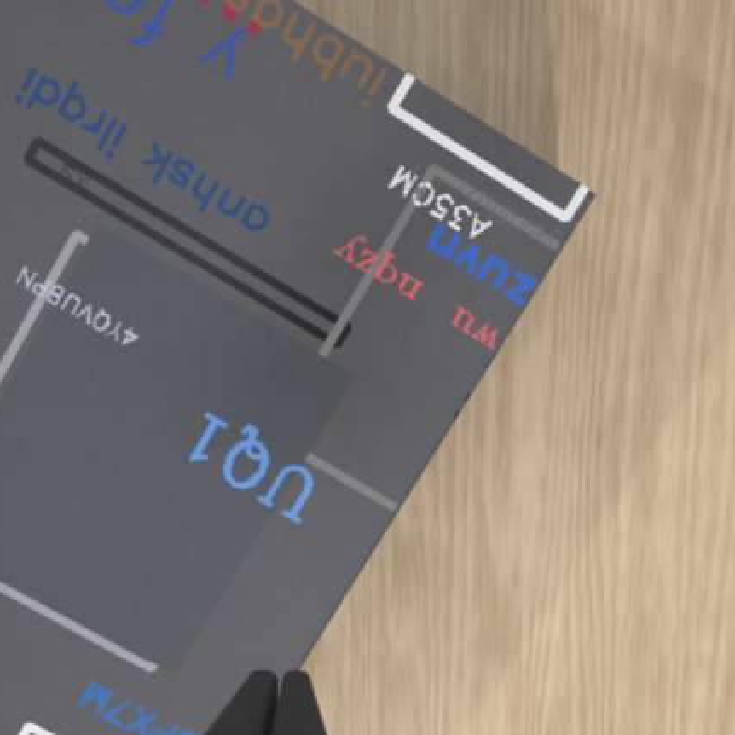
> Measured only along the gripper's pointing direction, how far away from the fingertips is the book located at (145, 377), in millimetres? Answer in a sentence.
Measured along the approach axis, the fingertips are short of the book located at (145, 377) by 82 mm.
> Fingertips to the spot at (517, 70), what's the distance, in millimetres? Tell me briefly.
The spot at (517, 70) lies roughly 159 mm from the fingertips.
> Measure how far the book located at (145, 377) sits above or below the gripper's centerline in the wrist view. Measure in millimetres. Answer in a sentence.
In the wrist camera image, the vertical offset of the book located at (145, 377) from the gripper's pointing line is 31 mm up.
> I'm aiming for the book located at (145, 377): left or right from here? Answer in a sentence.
The side of the gripper that the book located at (145, 377) is on is the left.
